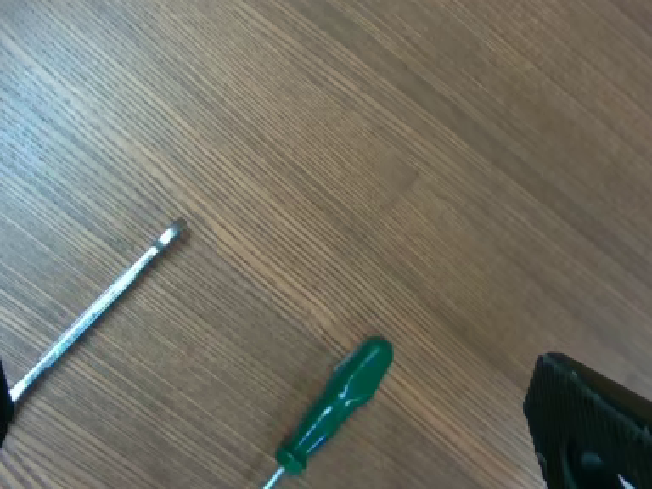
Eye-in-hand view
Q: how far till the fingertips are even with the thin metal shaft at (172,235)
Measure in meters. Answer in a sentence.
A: Counting only the direction the gripper points, the thin metal shaft at (172,235) is ahead of the jaw tips by 0.151m.
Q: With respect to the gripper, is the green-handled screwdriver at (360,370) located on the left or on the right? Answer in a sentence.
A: The side of the gripper that the green-handled screwdriver at (360,370) is on is the right.
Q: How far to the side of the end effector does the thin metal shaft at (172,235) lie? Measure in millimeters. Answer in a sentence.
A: The left/right displacement of the thin metal shaft at (172,235) relative to the tool tip is 47mm to the left.
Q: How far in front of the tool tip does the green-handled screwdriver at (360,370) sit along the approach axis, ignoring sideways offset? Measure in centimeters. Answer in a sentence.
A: The approach depth from the fingertips to the green-handled screwdriver at (360,370) is about 12.2cm.
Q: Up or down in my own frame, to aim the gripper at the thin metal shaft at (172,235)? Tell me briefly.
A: Move down.
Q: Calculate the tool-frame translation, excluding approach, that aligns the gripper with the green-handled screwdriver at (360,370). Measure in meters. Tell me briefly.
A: It's 0.041m to the right and 0.119m down.
